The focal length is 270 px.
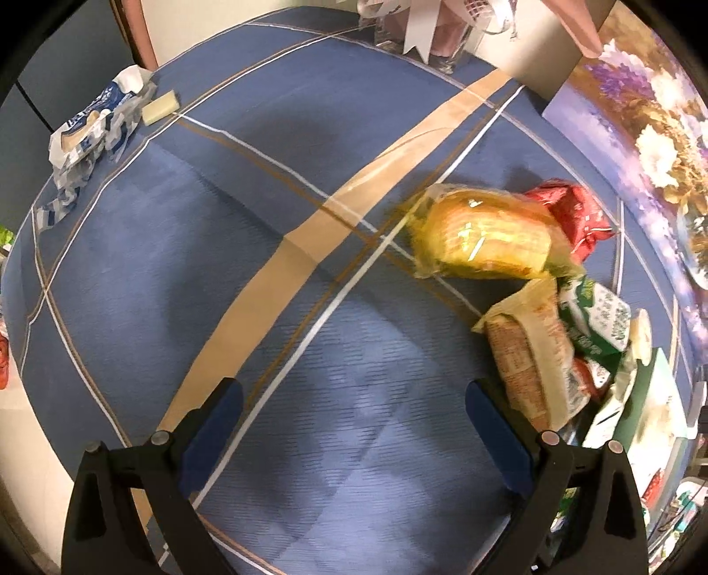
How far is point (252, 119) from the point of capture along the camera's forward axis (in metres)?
0.174

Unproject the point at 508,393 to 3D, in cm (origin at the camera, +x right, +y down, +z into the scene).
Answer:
(8.6, 5.0, 12.8)

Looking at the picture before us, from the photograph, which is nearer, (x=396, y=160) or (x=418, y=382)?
(x=418, y=382)

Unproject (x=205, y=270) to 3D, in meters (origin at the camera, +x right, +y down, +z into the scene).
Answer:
(-0.086, -0.019, 0.143)

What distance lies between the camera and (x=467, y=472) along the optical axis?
0.128 m

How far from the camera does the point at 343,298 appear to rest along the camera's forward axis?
0.477ft

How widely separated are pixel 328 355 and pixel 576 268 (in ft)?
0.518

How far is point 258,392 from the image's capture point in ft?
0.428

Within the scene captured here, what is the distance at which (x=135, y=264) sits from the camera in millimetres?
140

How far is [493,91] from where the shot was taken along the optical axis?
21.7 cm

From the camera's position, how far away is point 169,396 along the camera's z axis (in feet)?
0.409

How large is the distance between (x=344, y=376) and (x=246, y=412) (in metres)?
0.056

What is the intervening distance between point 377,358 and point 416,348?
0.86 inches

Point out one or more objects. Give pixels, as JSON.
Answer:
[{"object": "crumpled blue-white wrapper", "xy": [89, 133]}]

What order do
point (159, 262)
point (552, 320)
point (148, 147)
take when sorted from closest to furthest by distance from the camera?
1. point (552, 320)
2. point (159, 262)
3. point (148, 147)

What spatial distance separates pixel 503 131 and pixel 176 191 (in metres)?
0.290

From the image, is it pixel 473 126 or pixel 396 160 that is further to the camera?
pixel 473 126

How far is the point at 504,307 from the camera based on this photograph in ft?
0.420
